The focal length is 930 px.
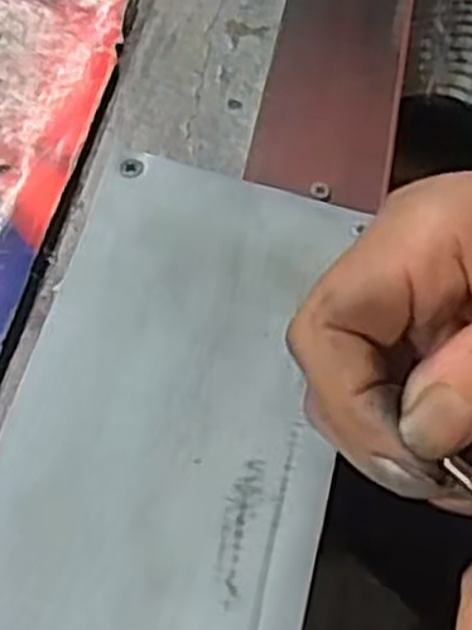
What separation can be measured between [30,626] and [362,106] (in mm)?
208

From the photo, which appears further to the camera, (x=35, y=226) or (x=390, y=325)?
(x=35, y=226)

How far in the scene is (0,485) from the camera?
26.3 centimetres

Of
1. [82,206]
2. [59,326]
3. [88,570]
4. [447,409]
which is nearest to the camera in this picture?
[447,409]

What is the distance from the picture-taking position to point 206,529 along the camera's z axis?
0.874 ft

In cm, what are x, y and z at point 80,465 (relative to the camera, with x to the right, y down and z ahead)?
(-4.4, 4.2, 26.9)

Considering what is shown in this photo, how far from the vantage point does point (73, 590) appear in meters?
0.26

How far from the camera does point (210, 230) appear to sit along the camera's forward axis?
0.31 m

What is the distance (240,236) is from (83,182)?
0.06 meters

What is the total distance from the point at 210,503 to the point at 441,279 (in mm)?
92

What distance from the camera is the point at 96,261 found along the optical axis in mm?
297

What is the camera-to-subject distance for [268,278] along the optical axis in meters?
0.30

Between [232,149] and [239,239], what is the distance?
0.145 feet

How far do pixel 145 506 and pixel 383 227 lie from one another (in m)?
0.10

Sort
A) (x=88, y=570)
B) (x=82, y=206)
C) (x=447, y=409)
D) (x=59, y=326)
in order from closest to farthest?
(x=447, y=409), (x=88, y=570), (x=59, y=326), (x=82, y=206)

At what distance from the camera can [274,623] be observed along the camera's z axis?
0.26 metres

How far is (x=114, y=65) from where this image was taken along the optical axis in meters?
0.34

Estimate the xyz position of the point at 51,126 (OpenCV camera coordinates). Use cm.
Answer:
(-6.6, -6.7, 32.4)

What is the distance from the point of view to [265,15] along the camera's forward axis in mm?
360

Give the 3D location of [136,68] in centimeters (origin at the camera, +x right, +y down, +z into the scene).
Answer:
(-3.7, -9.3, 34.5)

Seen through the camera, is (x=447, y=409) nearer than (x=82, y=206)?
Yes

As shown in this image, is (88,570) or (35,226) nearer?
(88,570)

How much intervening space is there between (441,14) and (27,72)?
0.84 metres
